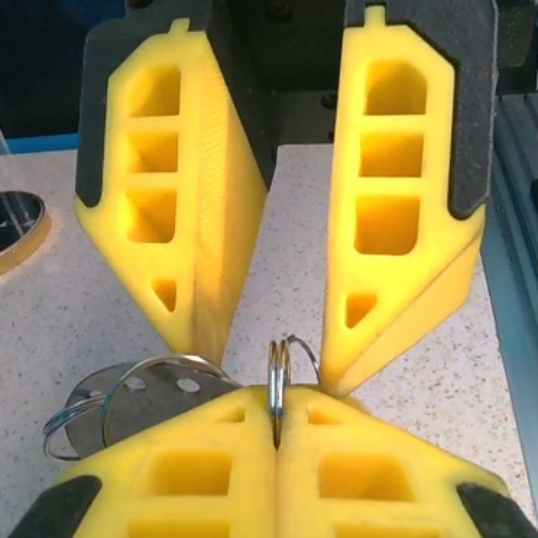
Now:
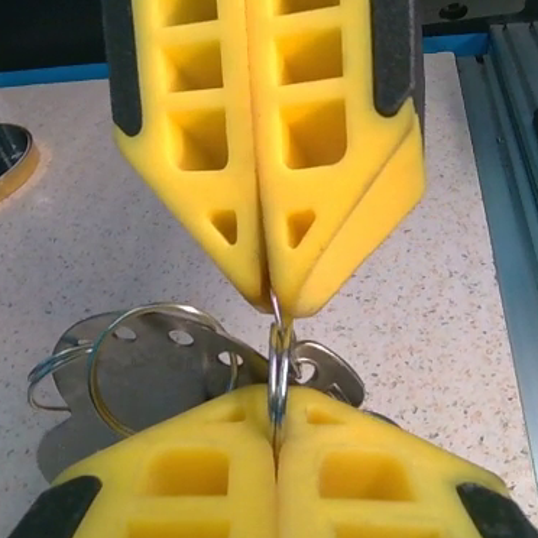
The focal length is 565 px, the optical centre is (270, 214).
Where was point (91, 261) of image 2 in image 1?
[101, 330]
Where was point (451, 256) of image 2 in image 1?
[455, 328]
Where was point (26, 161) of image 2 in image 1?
[38, 228]
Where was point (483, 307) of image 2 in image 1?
[488, 380]
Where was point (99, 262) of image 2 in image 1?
[108, 331]
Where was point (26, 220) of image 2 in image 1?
[37, 288]
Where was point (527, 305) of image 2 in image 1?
[530, 379]
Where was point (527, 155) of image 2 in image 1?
[525, 226]
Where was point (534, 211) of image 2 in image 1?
[534, 283]
